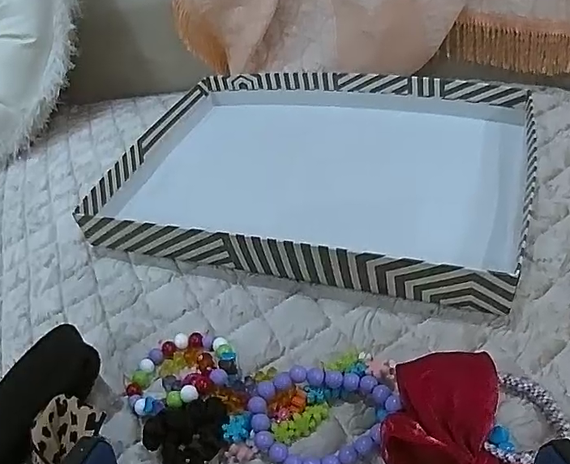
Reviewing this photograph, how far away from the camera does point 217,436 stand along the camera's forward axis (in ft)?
0.750

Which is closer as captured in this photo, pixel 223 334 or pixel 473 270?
pixel 473 270

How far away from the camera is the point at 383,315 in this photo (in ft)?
0.936

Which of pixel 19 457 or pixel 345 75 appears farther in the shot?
pixel 345 75

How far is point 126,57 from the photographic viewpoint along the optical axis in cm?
64.6

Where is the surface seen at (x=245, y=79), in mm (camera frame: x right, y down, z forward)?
(-42, -157, 499)

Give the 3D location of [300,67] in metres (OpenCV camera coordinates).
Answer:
(0.015, -0.180, 0.527)

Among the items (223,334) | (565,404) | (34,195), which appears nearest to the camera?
(565,404)

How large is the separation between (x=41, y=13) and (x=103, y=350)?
0.443m

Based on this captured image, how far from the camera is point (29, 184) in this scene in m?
0.521

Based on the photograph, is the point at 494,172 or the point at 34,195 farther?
the point at 34,195

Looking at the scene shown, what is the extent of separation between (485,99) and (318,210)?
0.187 meters

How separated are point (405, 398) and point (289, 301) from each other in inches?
4.56

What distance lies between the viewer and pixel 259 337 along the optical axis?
291 mm

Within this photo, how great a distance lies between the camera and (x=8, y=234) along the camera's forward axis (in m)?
0.451

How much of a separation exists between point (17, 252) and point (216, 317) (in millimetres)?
242

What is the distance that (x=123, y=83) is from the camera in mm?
673

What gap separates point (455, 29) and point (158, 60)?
0.384 m

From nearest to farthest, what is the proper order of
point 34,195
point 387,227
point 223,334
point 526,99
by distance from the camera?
1. point 223,334
2. point 387,227
3. point 526,99
4. point 34,195

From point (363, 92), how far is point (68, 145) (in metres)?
0.355

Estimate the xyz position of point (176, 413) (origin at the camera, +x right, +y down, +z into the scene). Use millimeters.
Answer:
(-56, 90, 237)

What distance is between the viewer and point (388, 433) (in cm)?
18.4

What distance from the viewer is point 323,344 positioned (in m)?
0.279
